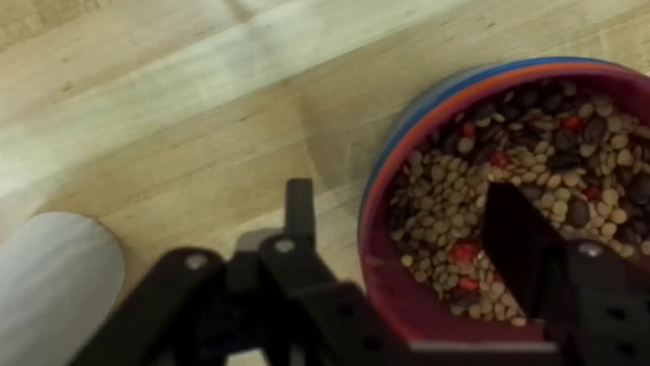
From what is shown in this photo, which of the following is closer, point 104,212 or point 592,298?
point 592,298

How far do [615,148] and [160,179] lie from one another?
0.592 ft

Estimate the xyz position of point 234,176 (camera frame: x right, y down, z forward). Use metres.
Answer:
(-0.039, -0.003, 0.237)

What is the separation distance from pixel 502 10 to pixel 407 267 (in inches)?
4.29

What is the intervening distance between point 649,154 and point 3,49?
0.248 metres

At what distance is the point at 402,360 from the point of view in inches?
3.29

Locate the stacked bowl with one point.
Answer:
[523,64]

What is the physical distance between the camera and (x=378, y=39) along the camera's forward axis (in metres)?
0.214

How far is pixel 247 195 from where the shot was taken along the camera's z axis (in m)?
0.241

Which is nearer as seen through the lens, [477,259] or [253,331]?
[253,331]

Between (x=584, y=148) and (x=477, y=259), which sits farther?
(x=477, y=259)

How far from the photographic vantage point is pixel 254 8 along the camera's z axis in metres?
0.208

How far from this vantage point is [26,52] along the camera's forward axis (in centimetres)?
21.3

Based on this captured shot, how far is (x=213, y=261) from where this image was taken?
11.7cm

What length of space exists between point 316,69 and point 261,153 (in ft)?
0.140

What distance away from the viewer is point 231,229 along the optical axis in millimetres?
248

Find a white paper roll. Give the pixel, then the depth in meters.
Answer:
(14, 322), 0.180 meters

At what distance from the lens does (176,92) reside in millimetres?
221

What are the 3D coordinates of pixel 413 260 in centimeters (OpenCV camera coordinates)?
(3.7, 3.2, 23.4)
